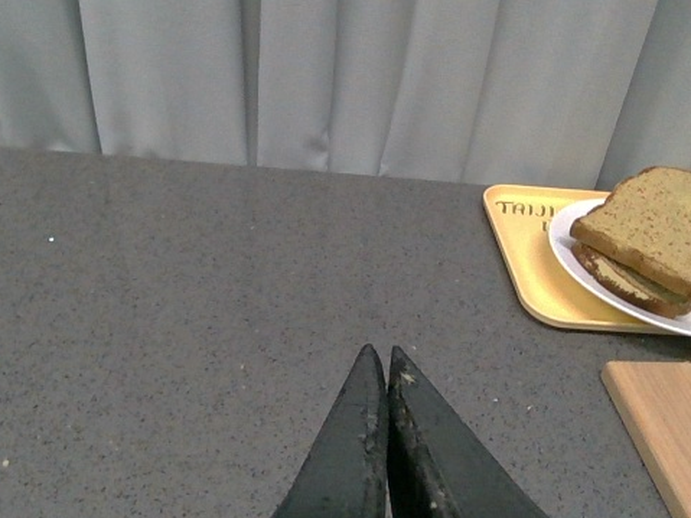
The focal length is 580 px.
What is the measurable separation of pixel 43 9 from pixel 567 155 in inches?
23.00

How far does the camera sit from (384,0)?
0.566 metres

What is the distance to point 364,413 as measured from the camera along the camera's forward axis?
3.08 inches

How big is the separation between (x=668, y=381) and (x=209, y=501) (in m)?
0.335

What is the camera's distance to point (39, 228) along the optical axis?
1.791 ft

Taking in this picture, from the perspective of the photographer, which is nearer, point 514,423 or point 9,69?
point 514,423

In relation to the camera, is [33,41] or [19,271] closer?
[19,271]

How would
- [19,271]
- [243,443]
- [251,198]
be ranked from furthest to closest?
[251,198]
[19,271]
[243,443]

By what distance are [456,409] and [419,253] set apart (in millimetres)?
193

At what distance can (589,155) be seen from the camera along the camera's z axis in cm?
65.3

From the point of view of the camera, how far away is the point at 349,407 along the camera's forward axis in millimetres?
80

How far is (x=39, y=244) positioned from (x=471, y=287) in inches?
15.83

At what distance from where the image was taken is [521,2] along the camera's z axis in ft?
1.844

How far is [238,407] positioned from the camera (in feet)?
1.276

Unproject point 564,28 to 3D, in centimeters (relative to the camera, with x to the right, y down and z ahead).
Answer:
(21.5, -22.7, 57.4)

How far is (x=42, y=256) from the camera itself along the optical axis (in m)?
0.512

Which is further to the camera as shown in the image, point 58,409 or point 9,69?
point 9,69

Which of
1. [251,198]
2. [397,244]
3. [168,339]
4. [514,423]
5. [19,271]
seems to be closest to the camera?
[514,423]

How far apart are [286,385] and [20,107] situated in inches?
19.06

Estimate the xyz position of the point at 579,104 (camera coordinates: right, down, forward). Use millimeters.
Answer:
(248, -164, 620)

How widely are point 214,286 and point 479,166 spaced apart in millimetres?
346

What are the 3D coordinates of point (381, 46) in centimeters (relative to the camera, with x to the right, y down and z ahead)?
(3.7, -21.8, 59.3)

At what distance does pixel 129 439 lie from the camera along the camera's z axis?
35.9 cm
